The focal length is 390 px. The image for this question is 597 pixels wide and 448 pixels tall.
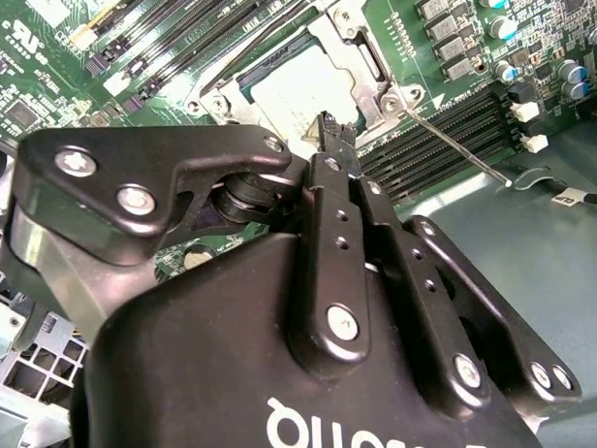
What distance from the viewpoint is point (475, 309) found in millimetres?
107

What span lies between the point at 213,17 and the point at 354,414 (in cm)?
16.3

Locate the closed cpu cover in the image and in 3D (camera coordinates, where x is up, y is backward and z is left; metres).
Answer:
[372,72], at (0.070, -0.177, -0.034)

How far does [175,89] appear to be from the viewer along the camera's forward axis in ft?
0.604

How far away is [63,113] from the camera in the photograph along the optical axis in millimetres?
190

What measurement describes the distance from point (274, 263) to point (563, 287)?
137 millimetres

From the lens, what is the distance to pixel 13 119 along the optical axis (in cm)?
19.1

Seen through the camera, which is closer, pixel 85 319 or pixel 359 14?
pixel 85 319

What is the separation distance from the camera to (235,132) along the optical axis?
11.5 centimetres

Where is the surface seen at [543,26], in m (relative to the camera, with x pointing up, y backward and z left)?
(0.090, -0.172, -0.111)

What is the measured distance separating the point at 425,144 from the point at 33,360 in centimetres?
25.6

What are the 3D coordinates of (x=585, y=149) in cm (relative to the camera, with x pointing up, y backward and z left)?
(3.7, -19.1, -14.5)

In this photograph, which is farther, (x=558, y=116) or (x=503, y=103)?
(x=558, y=116)

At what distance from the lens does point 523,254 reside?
178mm

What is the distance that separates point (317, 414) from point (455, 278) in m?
0.067

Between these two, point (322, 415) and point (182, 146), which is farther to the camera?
point (182, 146)

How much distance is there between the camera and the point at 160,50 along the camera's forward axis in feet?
0.561

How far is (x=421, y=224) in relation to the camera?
125 mm
